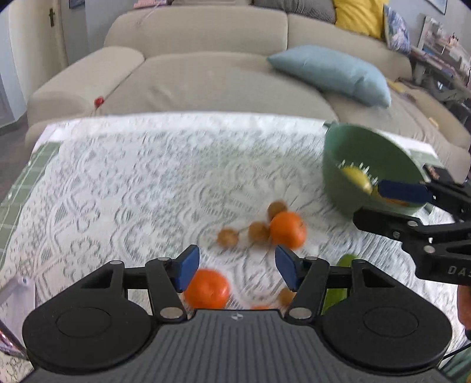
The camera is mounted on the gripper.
Operator: Which of the brown fruit near x=259, y=230 or the blue cushion near x=332, y=71 would throw a shadow covering less area if both stood equally far from a single light?
Robot: the brown fruit
Operator: To centre the blue cushion near x=332, y=71, which direction would be counterproductive to pan, right or left?
Robot: left
Operator: Suppose the lens faces north horizontally: is the blue cushion near x=332, y=71 more to the east or west of the image centre?
Robot: east
